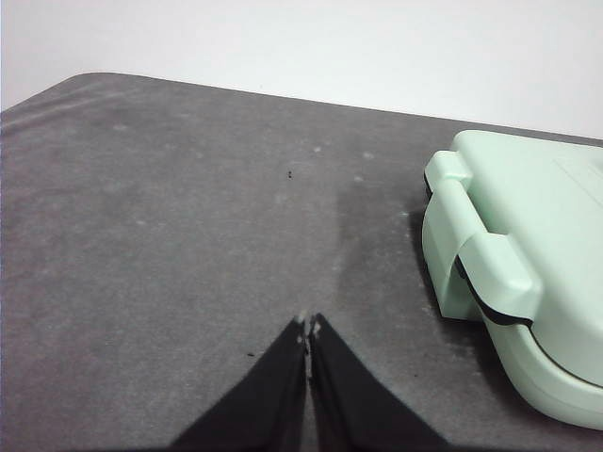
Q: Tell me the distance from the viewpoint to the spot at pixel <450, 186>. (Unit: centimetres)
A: Somewhere near 31.7 centimetres.
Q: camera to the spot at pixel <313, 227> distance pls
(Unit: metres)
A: It's roughly 0.383 metres from the lens.
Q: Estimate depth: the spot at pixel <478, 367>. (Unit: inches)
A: I'd say 10.7 inches.
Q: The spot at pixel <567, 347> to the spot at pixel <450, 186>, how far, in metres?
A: Approximately 0.147 metres.
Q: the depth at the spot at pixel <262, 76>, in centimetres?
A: The spot at pixel <262, 76> sits about 67.3 centimetres away.
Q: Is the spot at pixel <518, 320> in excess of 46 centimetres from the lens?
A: no
